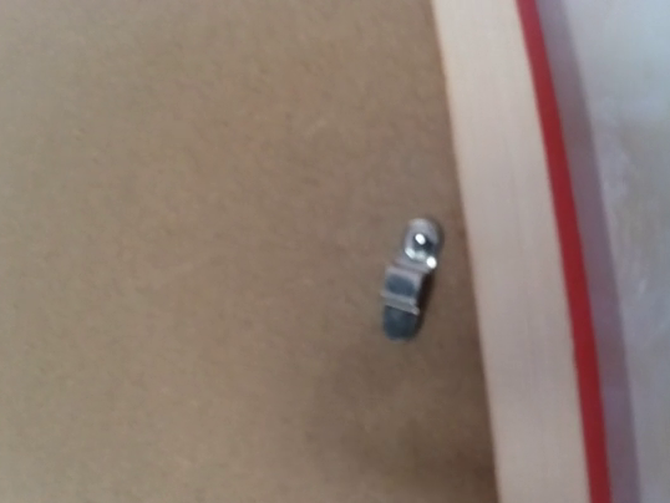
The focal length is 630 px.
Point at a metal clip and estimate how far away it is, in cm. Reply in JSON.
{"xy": [407, 277], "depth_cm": 11.4}
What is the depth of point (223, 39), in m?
0.145
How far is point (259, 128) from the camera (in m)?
0.138
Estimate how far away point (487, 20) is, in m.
0.094
